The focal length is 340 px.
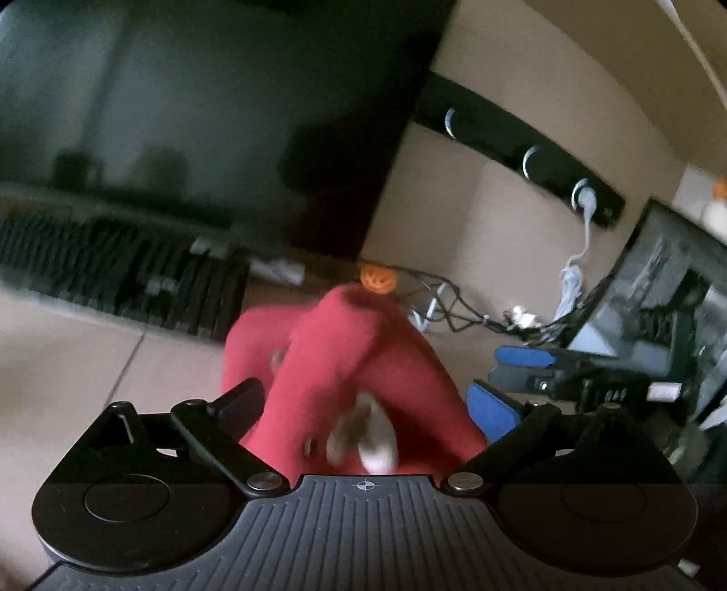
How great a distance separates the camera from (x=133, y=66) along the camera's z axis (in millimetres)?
245

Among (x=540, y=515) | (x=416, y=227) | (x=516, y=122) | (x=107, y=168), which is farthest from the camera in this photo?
(x=416, y=227)

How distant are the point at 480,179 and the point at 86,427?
58.7 cm

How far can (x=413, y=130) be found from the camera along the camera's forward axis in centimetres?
44.8

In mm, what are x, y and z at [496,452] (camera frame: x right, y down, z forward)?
(32, 35, 71)

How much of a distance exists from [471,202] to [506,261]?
136 mm

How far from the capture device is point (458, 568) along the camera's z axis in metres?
0.04

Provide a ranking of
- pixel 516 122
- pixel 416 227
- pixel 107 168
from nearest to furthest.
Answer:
pixel 107 168 → pixel 516 122 → pixel 416 227

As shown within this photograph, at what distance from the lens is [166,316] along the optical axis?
31.2 cm

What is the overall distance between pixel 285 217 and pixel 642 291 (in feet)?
2.01

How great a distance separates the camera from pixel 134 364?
27.1cm

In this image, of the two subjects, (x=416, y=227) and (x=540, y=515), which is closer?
(x=540, y=515)

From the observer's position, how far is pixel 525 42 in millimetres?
364

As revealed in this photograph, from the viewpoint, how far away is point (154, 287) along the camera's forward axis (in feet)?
1.06

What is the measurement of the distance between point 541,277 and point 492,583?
0.67 meters

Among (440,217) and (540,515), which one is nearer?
(540,515)

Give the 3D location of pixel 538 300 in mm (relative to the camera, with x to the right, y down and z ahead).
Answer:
(356, -4, 628)

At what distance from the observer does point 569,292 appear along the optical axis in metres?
0.61

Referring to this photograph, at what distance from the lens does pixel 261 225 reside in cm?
37.8

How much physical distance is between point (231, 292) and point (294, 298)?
3.52 inches

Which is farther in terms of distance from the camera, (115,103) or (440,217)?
(440,217)

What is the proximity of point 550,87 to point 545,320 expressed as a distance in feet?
1.47

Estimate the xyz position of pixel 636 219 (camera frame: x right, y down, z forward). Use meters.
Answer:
(0.574, -0.171, 0.531)
